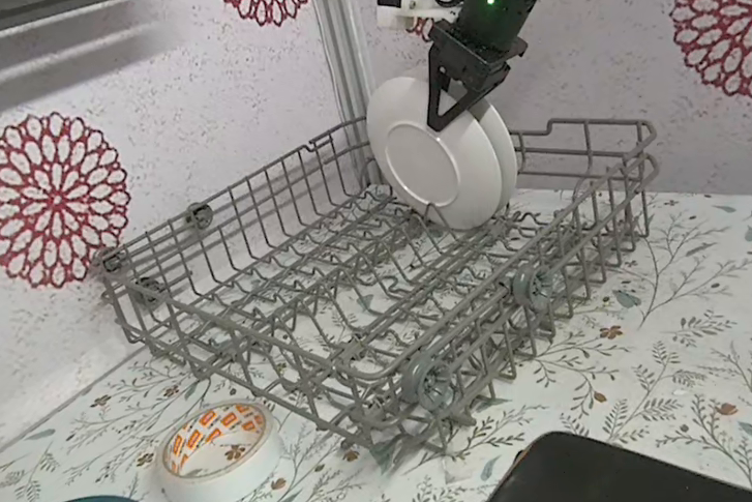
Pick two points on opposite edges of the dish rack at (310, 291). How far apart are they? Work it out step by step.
Real size ≈ 52.4 cm
Opposite edges: (105, 283), (603, 281)
Size in the image = √((603 − 105)² + (283 − 281)²) = 498 px
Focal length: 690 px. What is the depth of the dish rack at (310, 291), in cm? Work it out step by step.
Distance from the camera = focal length × real size / size in the image = 690 × 52.4 / 498 = 72.6 cm
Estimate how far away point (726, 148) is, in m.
0.765
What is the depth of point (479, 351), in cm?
58.7
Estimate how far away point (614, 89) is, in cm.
81.3
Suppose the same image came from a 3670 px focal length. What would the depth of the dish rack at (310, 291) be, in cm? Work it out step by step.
Distance from the camera = focal length × real size / size in the image = 3670 × 52.4 / 498 = 386.2 cm
